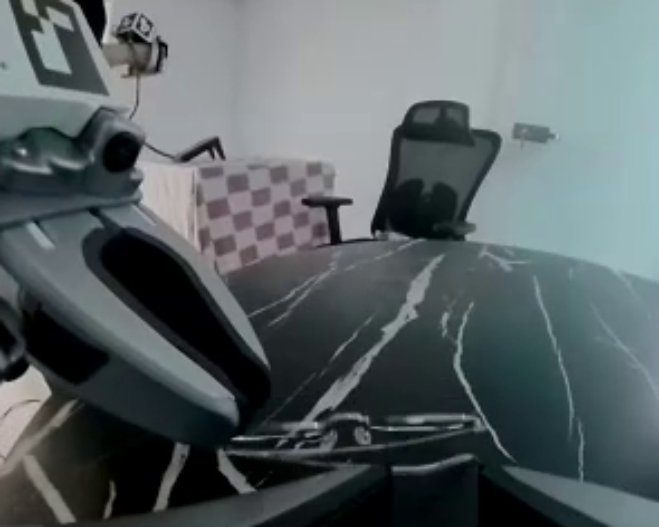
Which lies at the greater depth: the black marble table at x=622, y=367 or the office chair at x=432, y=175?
office chair
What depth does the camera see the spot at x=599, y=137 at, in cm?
113.1
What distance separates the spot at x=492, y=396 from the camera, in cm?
20.2
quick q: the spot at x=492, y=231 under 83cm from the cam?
no
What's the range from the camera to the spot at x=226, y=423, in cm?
11.4
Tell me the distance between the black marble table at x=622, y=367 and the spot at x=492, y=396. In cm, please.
13.9
